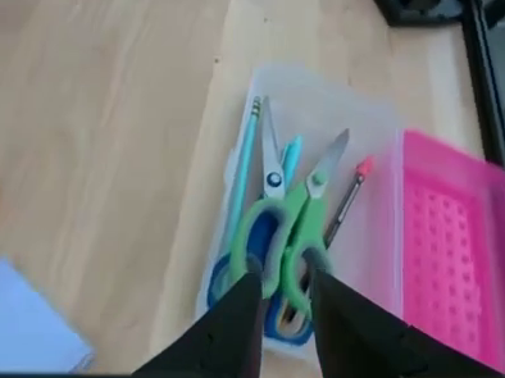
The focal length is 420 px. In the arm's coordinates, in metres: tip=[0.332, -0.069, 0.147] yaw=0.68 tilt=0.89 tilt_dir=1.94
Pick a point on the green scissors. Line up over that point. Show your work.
Green scissors: pixel (296, 208)
Spot straight below the gripper: (169, 366)
Offset right in the picture ≈ 0.070 m
Offset up in the picture ≈ 0.100 m
Picture right, in the arm's axes = (cos(yaw), sin(yaw)) = (cos(0.68), sin(0.68)) = (0.778, 0.629)
Picture up, in the arm's axes = (-sin(yaw), cos(yaw)) = (-0.629, 0.778)
Move = offset right · picture right + offset up · picture up = 0.070 · (0.778, 0.629) + 0.100 · (-0.629, 0.778) = (-0.008, 0.122) m
Target = tip + move = (0.332, -0.069) + (-0.008, 0.122) = (0.324, 0.053) m
Length of the move = √((-0.008)² + 0.122²) = 0.122 m
Lined up already (within 0.02 m)? 0.122 ≥ 0.02, so no
